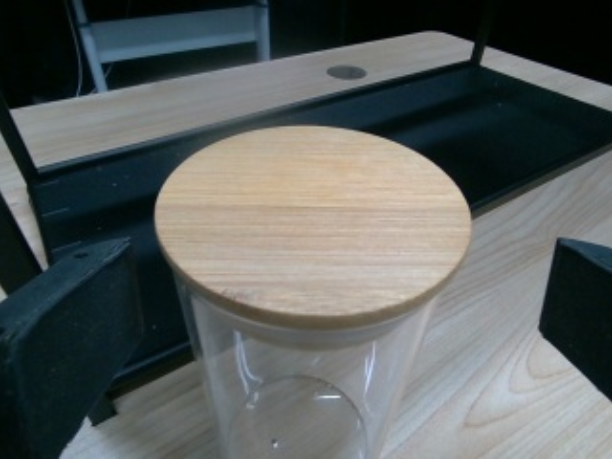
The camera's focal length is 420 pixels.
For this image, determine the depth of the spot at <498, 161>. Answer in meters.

0.335 meters.

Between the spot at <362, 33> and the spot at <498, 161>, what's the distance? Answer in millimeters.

1584 millimeters.

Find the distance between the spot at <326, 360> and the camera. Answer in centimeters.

7.8 centimeters.

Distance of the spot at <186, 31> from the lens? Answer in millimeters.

1828 millimeters.

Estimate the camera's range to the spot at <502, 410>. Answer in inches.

7.4 inches.

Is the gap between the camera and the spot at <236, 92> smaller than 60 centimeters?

Yes.

